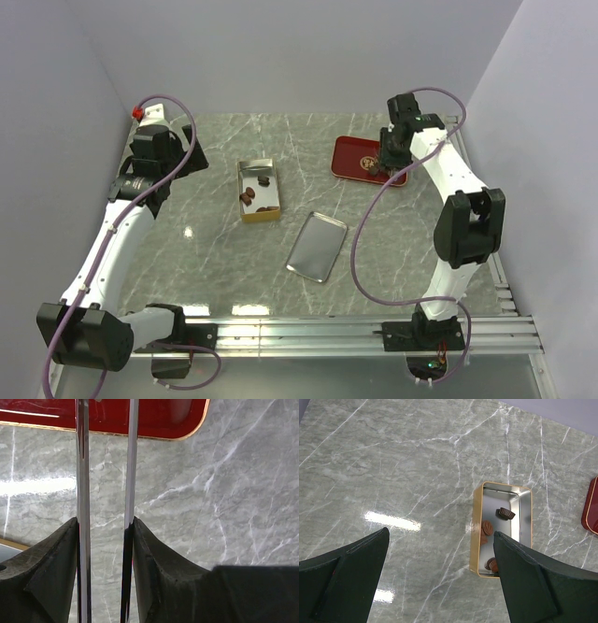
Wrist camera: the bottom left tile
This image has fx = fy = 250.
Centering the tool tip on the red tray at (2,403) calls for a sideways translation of 4.2 inches to the left.
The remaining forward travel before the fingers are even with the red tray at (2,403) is 5.6 inches.
